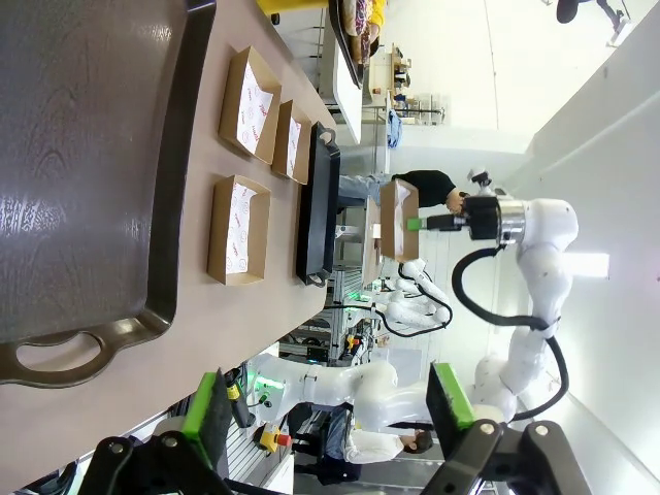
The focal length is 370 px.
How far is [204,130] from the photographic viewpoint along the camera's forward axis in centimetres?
43.1

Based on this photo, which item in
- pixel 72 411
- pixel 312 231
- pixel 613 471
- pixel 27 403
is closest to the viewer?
pixel 27 403

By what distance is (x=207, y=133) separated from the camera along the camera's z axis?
0.437 meters

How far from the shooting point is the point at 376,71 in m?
4.383

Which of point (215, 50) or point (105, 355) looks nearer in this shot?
point (105, 355)

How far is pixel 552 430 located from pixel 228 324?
496 millimetres

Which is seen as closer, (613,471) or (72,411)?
(72,411)

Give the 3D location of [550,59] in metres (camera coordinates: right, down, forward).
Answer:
(2.770, -2.433, 3.676)

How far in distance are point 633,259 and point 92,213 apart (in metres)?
2.624

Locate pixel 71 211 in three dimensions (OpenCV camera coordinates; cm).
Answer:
(-20.3, -3.2, 24.3)

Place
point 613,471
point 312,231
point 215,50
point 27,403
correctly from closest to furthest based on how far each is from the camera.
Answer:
point 27,403
point 215,50
point 312,231
point 613,471

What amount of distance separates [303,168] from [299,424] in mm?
2066

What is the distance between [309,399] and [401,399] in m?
0.258

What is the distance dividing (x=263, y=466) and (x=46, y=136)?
3.791 ft

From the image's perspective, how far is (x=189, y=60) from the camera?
35.1 cm

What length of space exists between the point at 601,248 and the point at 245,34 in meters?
2.777

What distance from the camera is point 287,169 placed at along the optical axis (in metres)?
0.698

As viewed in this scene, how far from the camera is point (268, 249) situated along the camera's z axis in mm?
675

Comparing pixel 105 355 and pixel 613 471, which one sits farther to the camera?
pixel 613 471

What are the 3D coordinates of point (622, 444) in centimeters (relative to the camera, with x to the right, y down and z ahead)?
(176.2, 115.8, 152.4)

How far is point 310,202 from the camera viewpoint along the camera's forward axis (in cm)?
86.4

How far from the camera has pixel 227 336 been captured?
0.530 meters

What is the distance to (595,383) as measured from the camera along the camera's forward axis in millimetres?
2055
